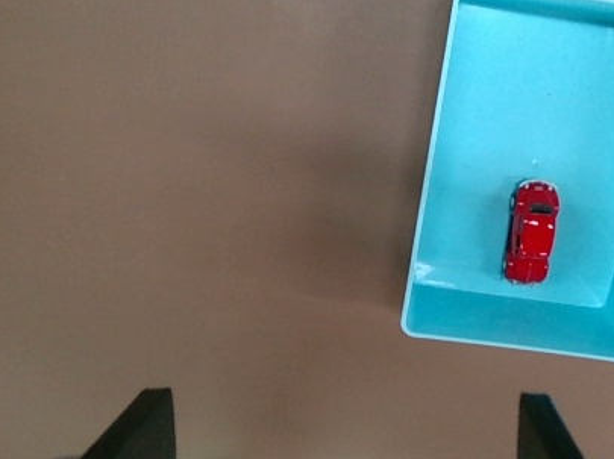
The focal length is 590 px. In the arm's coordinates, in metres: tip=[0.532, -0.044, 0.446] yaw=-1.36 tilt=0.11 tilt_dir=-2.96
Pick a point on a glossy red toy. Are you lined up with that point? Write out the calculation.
Glossy red toy: pixel (535, 199)
Spot straight below the gripper: (376, 153)
Error right in the image ≈ 0.157 m
Error up in the image ≈ -0.043 m
Image right, in the arm's axes = (cos(yaw), sin(yaw)) = (cos(-1.36), sin(-1.36)) = (0.209, -0.978)
Image up, in the arm's axes = (-sin(yaw), cos(yaw)) = (0.978, 0.209)
Move = error right × image right + error up × image up = 0.157 × (0.209, -0.978) + (-0.043) × (0.978, 0.209) = (-0.009, -0.163) m
New position = tip + move = (0.532, -0.044) + (-0.009, -0.163) = (0.523, -0.207) m
Distance to move = √((-0.009)² + (-0.163)²) = 0.163 m
Lined up (within 0.02 m)? 0.163 ≥ 0.02, so no
